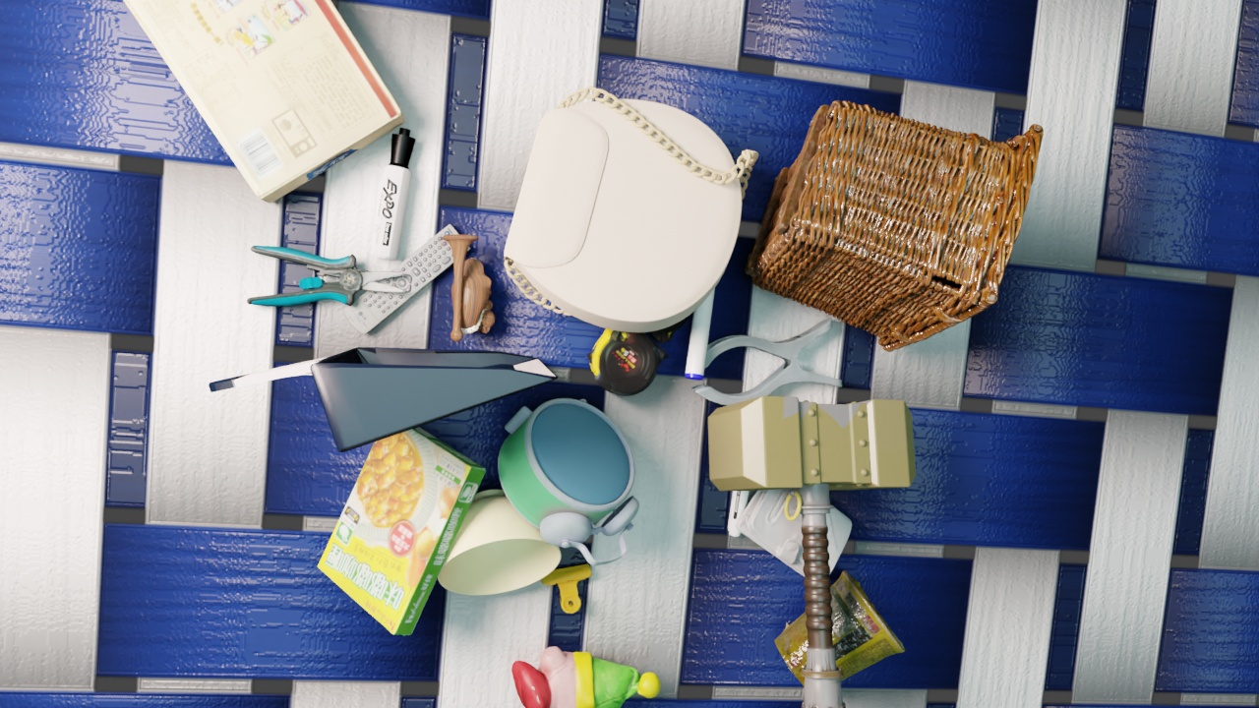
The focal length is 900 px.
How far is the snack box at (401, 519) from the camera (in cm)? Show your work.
Edge pixels: (439, 440), (362, 608)
True size across the line of sight ≈ 17.5 cm
Size in the image = sqrt((439 - 362)^2 + (608 - 440)^2) = 185 px
Depth = focal length * true size / size in the image = 900 * 17.5 / 185 = 85.1 cm
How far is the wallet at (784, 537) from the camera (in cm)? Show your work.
Edge pixels: (730, 510), (841, 554)
True size across the line of sight ≈ 12.6 cm
Size in the image = sqrt((841 - 730)^2 + (554 - 510)^2) = 119 px
Depth = focal length * true size / size in the image = 900 * 12.6 / 119 = 95.3 cm
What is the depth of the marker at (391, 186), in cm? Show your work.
Edge pixels: (405, 128), (383, 260)
True size across the line of sight ≈ 12.9 cm
Size in the image = sqrt((405 - 383)^2 + (260 - 128)^2) = 134 px
Depth = focal length * true size / size in the image = 900 * 12.9 / 134 = 86.6 cm
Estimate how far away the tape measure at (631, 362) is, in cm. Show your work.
Edge pixels: (589, 357), (664, 357)
True size across the line of sight ≈ 7.6 cm
Size in the image = 664 - 589 = 75 px
Depth = focal length * true size / size in the image = 900 * 7.6 / 75 = 91.2 cm
